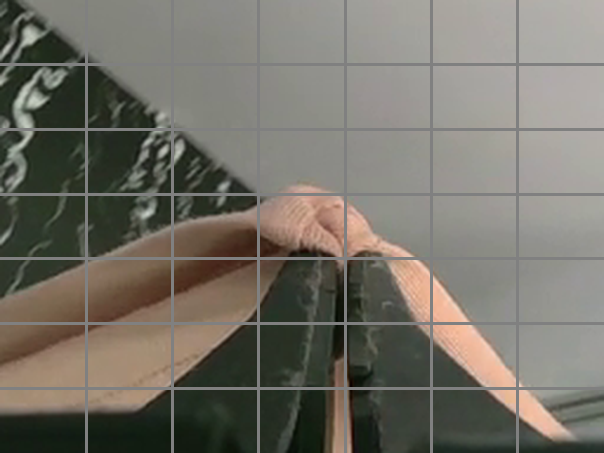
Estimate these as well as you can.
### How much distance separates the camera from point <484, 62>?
Looks like 0.772 m.

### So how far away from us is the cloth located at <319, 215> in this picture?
Roughly 0.149 m from the viewpoint.

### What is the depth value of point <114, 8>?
Point <114, 8> sits about 0.803 m away.

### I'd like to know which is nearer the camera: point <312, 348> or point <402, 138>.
It's point <312, 348>.

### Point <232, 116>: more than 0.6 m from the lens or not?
yes

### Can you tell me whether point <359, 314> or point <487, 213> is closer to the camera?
Pretty sure it's point <359, 314>.

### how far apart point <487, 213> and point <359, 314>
Somewhere around 0.847 m.

